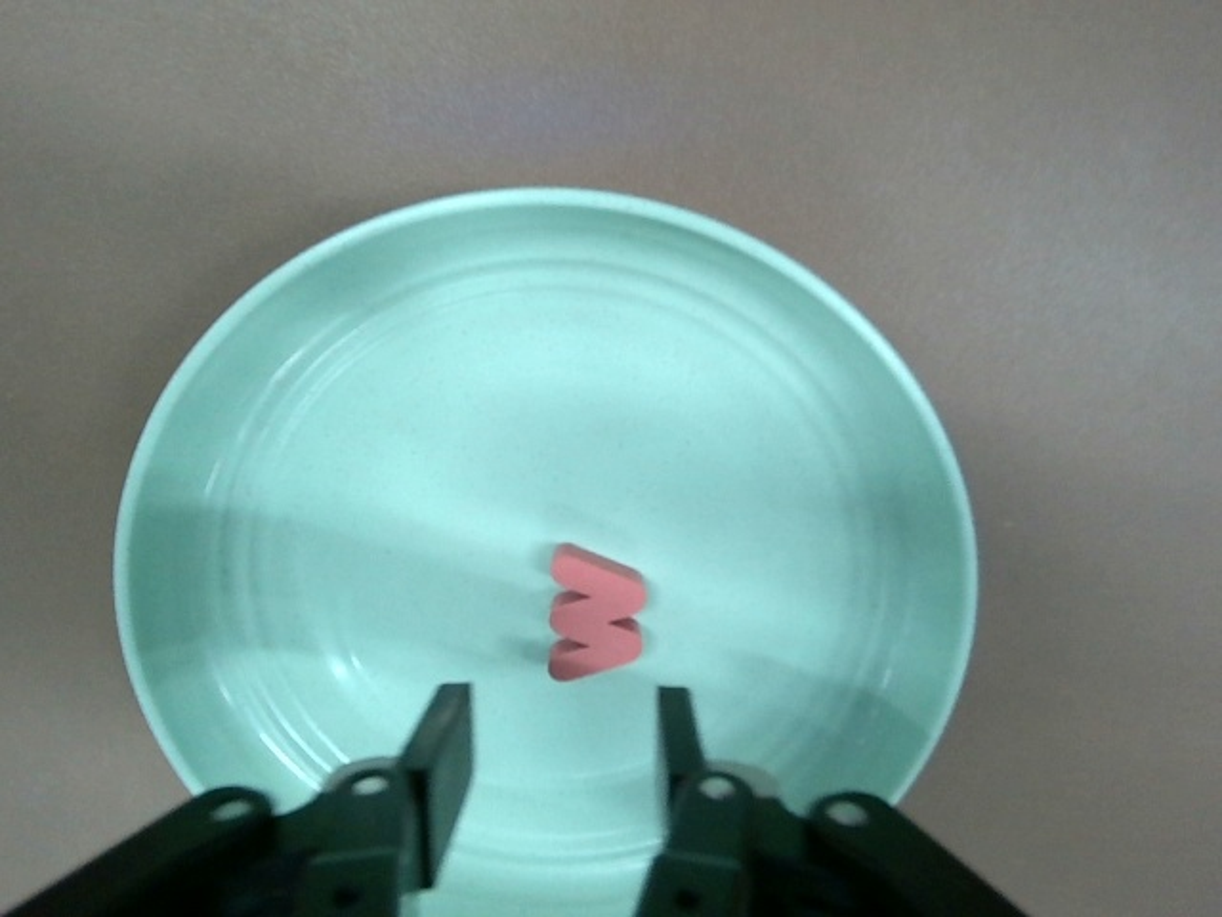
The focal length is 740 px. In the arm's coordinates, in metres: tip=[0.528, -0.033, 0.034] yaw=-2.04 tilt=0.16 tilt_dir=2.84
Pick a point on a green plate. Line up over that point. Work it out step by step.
Green plate: at (346, 423)
Spot straight below the gripper: (569, 661)
Offset right in the image ≈ -0.050 m
Offset up in the image ≈ 0.064 m
Image right, in the arm's axes = (cos(yaw), sin(yaw)) = (cos(-2.04), sin(-2.04)) = (-0.452, -0.892)
Image up, in the arm's axes = (-sin(yaw), cos(yaw)) = (0.892, -0.452)
Move = offset right × image right + offset up × image up = -0.050 × (-0.452, -0.892) + 0.064 × (0.892, -0.452) = (0.080, 0.016) m
New position = tip + move = (0.528, -0.033) + (0.080, 0.016) = (0.608, -0.017) m
Length of the move = √(0.080² + 0.016²) = 0.082 m
Lined up to begin with (within 0.02 m)? 0.082 ≥ 0.02, so no
